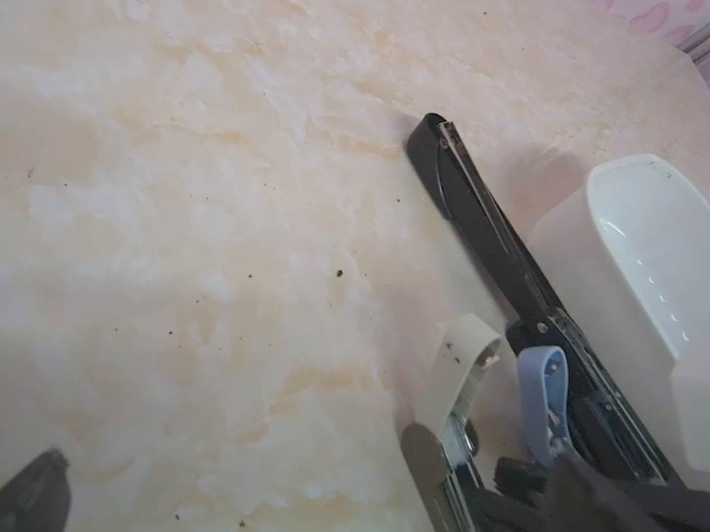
**Determine whether the spot at (18, 432) is positioned farther from the camera than the spot at (642, 521). Reply YES or NO.**
YES.

**From where this photo was taken, how far away is the spot at (221, 126), in cm? Leave out the unit.**
26.5

**How far off is the spot at (619, 233) from whoever took this picture, in cm? Leave out the unit.**
43.7

**Say the depth of the spot at (574, 120). Give it in cm. Leave out the unit.**
50.1

**Say whether the spot at (171, 456) is located less than 40 cm from the camera that shot this. Reply YES or NO.**
YES.

